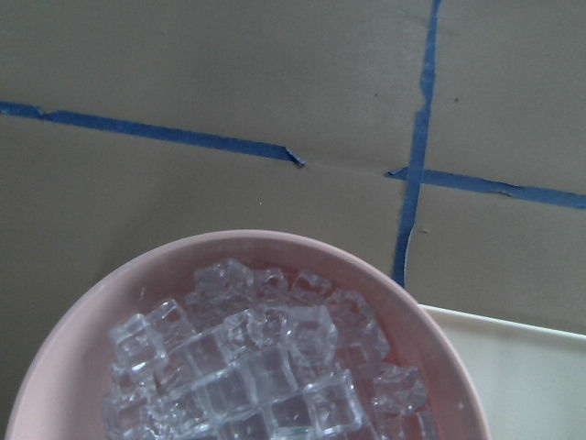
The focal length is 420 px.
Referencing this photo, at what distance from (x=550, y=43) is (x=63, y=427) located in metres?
0.390

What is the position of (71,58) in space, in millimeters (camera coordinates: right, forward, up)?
(-169, 321, 122)

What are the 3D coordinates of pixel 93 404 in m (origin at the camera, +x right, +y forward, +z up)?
(-0.107, 0.225, -0.100)

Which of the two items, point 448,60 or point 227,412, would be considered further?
point 448,60

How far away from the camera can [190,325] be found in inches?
9.28

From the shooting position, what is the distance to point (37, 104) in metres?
0.317

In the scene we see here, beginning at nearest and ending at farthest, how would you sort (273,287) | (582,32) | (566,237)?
(273,287) → (566,237) → (582,32)

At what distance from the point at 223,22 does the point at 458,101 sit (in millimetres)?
183

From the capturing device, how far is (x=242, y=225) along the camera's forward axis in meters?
0.295

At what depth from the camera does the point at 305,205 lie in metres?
0.295

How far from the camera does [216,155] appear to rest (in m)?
0.304

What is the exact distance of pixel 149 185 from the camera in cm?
30.3

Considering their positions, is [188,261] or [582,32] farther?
[582,32]

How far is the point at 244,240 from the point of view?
210mm

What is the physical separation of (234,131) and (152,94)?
6.9 centimetres

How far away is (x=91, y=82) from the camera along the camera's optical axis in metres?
0.317

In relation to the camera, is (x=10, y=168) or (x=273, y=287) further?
(x=10, y=168)

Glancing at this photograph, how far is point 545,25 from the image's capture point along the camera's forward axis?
0.306 metres

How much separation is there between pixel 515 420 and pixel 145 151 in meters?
0.305

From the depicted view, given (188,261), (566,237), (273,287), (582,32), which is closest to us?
(188,261)

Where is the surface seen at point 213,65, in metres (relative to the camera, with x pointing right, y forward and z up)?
(-0.059, 0.314, 0.113)

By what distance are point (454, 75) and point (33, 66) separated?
0.315m

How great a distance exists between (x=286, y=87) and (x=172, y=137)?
90mm
